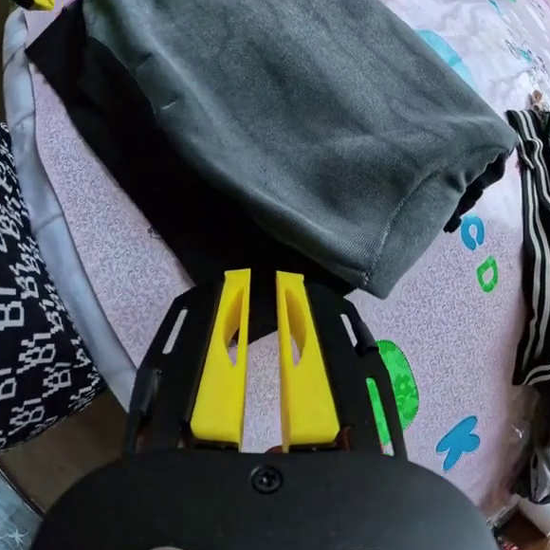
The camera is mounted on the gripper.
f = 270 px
Q1. what is distance of the surface at (267, 205) to the camera
Roughly is fine. Don't use digits.
A1. Twenty-four centimetres

Q2. Give me the direct distance from the surface at (72, 291) to the surface at (318, 212). Roughly is fine. Don't use digits.
A2. Thirty centimetres

Q3. What depth would a depth sensor at the camera report for the surface at (354, 229)? Roughly is fine. Don't use digits.
A3. Twenty-six centimetres

Q4. Could you estimate how far the surface at (127, 261) is from the camera? Roughly is fine. Don't use digits.
A4. Twenty-seven centimetres

Q5. Could you estimate how far the surface at (318, 212) is from the camera? Roughly is fine. Don't use digits.
A5. Twenty-seven centimetres

